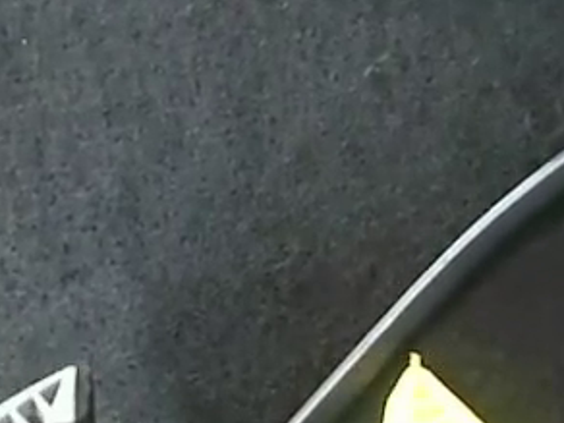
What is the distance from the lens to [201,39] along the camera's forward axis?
0.438 feet

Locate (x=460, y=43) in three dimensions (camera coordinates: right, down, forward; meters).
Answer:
(0.024, -0.023, 0.129)

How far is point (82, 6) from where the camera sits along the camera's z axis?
0.136 m

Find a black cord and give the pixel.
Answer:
[441,281]

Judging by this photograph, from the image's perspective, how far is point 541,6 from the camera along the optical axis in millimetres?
128

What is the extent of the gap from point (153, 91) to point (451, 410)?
64mm

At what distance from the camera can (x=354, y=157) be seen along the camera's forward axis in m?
0.130

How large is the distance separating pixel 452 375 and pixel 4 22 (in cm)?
8.7

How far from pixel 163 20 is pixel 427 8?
3.8 cm

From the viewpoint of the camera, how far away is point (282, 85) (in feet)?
0.432

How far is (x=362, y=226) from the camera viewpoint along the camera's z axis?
13.0 centimetres

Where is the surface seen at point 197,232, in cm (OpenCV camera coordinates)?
(-1.3, 0.3, 13.3)

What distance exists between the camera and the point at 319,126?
131 mm

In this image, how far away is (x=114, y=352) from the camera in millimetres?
134

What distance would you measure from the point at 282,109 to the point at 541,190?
0.037 meters
